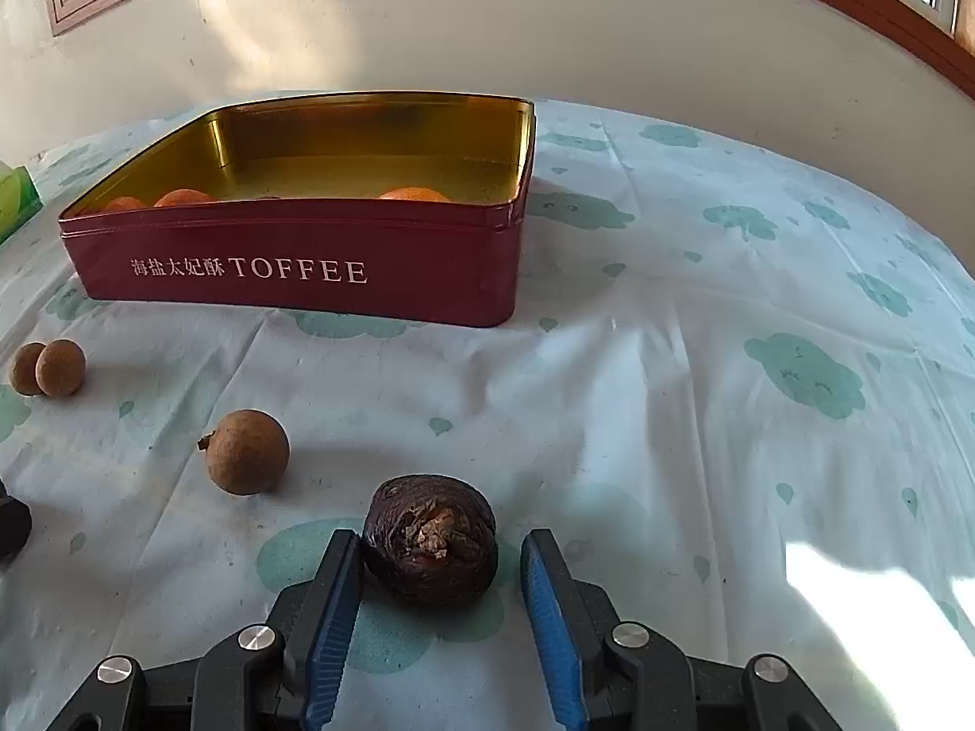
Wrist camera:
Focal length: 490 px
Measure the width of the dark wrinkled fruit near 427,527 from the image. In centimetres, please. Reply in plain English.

The estimated width of the dark wrinkled fruit near 427,527 is 3cm.

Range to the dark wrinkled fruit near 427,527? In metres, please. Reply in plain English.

Relative to the camera, the dark wrinkled fruit near 427,527 sits at a depth of 0.11m.

